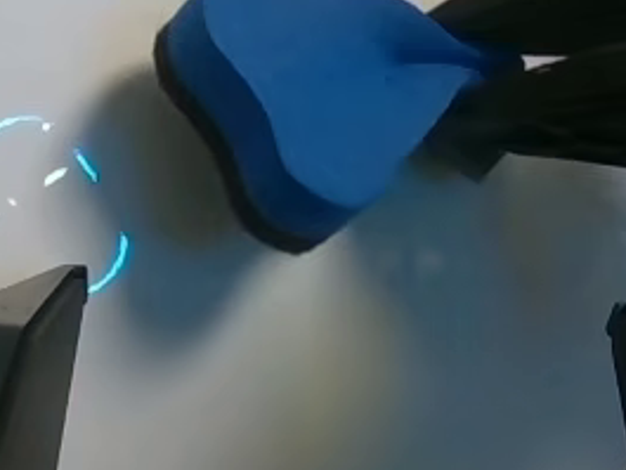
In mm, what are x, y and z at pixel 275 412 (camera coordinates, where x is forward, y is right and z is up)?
(178, -7, -34)

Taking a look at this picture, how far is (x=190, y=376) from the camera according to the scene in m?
0.167

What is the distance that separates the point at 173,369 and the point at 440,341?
0.068m

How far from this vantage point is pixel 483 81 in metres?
0.178

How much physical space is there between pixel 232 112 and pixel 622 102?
0.064m

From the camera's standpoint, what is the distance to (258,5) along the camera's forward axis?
0.499ft

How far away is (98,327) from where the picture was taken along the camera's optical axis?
0.157 m

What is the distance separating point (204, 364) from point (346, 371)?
0.111ft

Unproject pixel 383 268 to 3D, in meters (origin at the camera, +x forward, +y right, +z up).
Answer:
(0.200, 0.015, -0.007)

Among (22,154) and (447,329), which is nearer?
(22,154)

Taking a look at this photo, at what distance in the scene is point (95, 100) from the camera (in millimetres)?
161

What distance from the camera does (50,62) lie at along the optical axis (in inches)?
6.15

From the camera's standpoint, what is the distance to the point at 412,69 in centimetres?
16.8

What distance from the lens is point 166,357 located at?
0.165 metres

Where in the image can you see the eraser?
[310, 95]

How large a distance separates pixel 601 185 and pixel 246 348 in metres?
0.121
